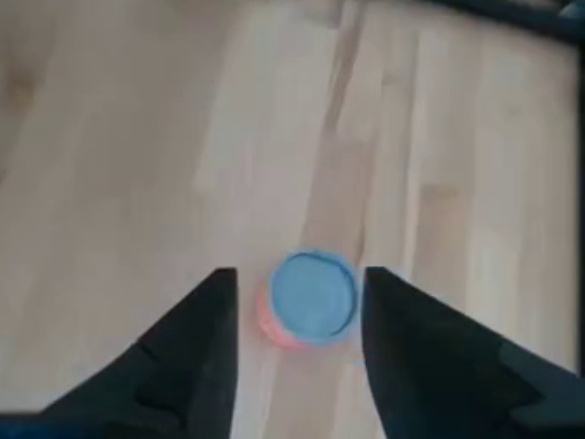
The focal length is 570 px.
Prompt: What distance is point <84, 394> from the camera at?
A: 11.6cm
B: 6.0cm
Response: B

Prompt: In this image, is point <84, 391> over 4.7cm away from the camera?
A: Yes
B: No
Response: A

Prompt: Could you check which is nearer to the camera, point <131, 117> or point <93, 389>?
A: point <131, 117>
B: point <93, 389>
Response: B

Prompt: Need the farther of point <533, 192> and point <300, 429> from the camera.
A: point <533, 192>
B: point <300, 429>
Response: A

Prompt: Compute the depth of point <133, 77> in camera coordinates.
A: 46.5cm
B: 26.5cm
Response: A

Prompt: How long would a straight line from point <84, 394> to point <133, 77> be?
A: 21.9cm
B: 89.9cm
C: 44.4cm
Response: C

